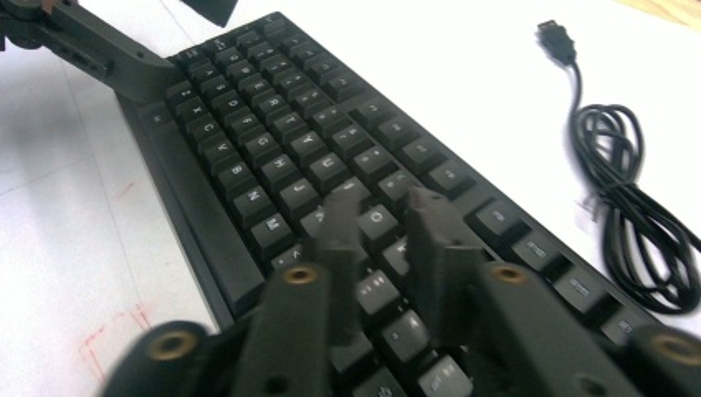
**I'd like the distance from the camera to pixel column 306, row 291. No need to be exact.**
6 cm

**the depth at pixel column 349, row 106? No need to be exact.**
20 cm

**please estimate depth for pixel column 480, row 253
No need to be exact.**
7 cm

**How far does the camera sit from pixel column 58, row 239? No need to be exact.**
18 cm

**Measure the straight-line distance from pixel column 642, row 78 to pixel column 306, row 291. No need to be exact.**
27 cm

**How far is pixel column 481, row 177 from where the picture was taken? No need to be exact.**
16 cm

